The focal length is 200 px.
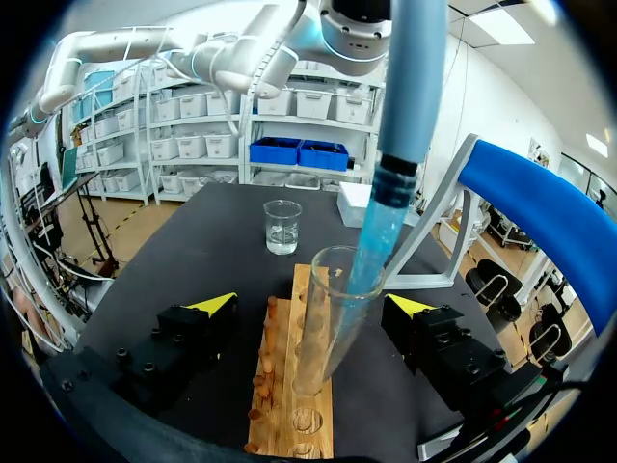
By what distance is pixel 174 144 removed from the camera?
5.314 ft

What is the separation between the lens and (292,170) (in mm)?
2068

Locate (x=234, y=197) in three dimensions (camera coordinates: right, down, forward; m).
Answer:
(-0.224, -0.081, 0.551)

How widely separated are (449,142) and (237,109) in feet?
8.218

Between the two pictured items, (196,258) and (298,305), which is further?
(196,258)

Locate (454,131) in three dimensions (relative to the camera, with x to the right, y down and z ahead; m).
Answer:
(1.828, -1.209, 1.947)

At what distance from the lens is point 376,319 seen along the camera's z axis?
26.3 centimetres

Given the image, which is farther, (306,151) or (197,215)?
(306,151)

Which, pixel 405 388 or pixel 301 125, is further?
pixel 301 125

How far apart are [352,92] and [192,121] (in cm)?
143.2

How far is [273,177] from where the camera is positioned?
201.3 centimetres

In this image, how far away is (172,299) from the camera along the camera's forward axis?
0.239m

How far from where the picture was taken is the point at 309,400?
103 millimetres

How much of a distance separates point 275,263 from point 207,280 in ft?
0.395

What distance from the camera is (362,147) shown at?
83.15 inches

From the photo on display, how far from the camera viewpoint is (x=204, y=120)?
1.462 meters

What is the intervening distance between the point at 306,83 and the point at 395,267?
2022 millimetres
